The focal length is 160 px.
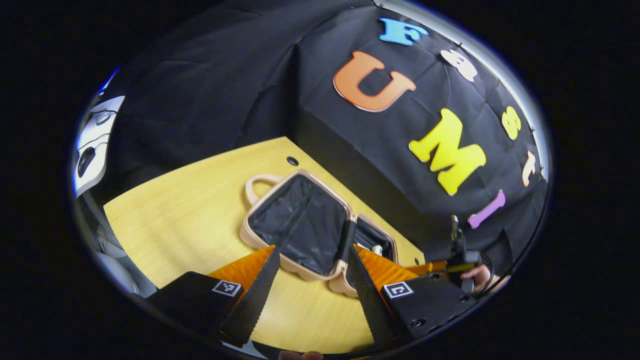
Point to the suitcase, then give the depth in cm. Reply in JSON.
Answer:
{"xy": [305, 224], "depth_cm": 32.9}

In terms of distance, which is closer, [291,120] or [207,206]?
[207,206]

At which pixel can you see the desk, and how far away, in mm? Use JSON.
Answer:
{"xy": [190, 209], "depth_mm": 212}

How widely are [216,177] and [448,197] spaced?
86.5cm

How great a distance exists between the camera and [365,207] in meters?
0.687

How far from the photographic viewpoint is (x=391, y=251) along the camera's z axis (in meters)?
0.455

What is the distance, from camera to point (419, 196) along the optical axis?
59.9 cm

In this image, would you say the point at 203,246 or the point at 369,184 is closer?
the point at 203,246

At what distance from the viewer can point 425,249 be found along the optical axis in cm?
71.9

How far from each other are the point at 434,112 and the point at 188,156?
43.68 inches

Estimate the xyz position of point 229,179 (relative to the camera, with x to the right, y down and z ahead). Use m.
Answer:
(-0.207, -0.005, 0.323)

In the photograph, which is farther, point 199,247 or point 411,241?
point 411,241

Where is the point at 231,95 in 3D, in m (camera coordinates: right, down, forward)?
(-0.350, -0.392, 0.471)

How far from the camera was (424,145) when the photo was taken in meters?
0.517

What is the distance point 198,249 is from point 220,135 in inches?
23.87

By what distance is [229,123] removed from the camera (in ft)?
1.886

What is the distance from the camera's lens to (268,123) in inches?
26.16

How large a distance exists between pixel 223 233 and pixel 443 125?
2.607 ft

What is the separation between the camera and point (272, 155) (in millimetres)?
514
